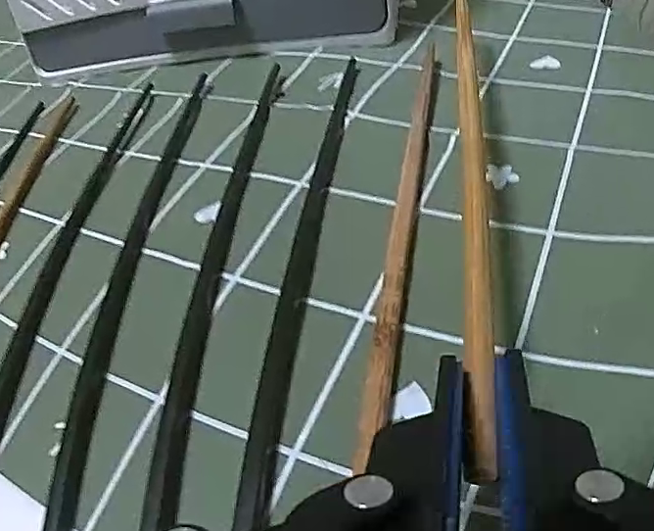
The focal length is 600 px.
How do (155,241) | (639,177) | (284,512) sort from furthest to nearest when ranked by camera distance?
1. (155,241)
2. (639,177)
3. (284,512)

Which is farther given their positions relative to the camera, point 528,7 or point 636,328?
point 528,7

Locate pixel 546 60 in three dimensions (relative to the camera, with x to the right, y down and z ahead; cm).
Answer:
(10.9, -10.5, 27.9)

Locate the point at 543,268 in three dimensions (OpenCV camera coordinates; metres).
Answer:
(0.070, 0.001, 0.186)

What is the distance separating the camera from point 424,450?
0.307 ft

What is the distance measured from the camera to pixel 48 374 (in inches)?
7.70

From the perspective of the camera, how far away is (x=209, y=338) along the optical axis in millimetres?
193

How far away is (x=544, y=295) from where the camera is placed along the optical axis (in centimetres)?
17.9

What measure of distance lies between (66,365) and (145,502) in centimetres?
6.3

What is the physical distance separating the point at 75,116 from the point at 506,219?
248 mm

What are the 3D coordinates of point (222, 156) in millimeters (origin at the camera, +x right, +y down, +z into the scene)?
(-47, -47, 259)

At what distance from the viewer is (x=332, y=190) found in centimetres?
23.1

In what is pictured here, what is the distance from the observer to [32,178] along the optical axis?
0.278 m

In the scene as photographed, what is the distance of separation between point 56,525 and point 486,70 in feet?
0.883

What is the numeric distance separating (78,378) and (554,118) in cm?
21.6

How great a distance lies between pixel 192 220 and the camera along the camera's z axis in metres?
0.233

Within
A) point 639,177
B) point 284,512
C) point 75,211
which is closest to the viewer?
point 284,512

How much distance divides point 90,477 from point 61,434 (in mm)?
21

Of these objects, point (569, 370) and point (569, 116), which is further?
point (569, 116)

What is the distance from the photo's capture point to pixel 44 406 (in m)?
0.187

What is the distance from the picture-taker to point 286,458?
0.525ft

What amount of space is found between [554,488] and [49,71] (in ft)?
1.269

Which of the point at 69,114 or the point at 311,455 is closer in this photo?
the point at 311,455
